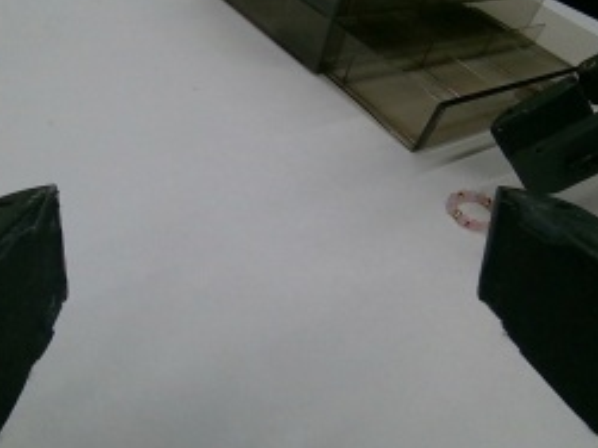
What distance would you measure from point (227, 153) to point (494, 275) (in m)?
0.161

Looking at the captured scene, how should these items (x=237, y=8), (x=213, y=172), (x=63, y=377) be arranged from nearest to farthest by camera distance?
1. (x=63, y=377)
2. (x=213, y=172)
3. (x=237, y=8)

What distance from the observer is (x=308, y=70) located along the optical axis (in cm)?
31.9

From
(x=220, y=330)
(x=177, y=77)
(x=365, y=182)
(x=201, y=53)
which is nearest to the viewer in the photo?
(x=220, y=330)

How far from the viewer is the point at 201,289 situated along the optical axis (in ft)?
0.594

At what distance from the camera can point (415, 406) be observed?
17.3 centimetres

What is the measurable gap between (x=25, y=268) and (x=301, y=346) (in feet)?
0.367

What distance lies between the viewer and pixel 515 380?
0.192m

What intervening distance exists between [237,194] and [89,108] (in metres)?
0.086

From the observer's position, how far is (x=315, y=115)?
286mm

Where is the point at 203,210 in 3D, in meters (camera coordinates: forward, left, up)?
(0.209, 0.039, 0.005)

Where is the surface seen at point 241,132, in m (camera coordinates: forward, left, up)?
(0.255, 0.029, 0.046)

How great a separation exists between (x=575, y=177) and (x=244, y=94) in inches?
6.46

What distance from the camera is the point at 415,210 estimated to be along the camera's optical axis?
0.248 meters

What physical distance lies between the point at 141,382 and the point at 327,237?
99 mm

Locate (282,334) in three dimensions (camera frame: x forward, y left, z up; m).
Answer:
(0.177, 0.006, -0.038)

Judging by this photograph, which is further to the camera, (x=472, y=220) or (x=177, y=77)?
(x=177, y=77)

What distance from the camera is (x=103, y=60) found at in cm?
26.9

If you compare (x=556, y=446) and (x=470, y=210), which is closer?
(x=556, y=446)

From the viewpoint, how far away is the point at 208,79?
0.282 metres

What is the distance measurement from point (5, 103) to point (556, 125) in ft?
0.823

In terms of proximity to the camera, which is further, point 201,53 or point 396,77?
point 201,53

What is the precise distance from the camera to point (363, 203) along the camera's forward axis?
0.241 meters
